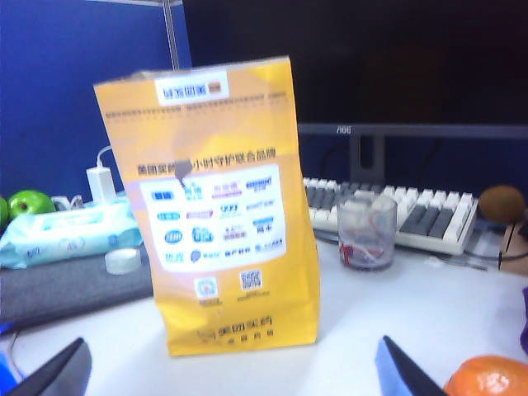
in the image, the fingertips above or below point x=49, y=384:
Above
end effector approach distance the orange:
88 mm
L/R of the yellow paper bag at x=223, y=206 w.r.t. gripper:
Left
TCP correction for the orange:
149 mm right, then 145 mm down
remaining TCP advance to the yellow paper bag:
197 mm
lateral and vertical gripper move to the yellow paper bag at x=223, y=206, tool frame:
33 mm left, then 87 mm down
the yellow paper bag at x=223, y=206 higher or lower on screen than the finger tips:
Higher
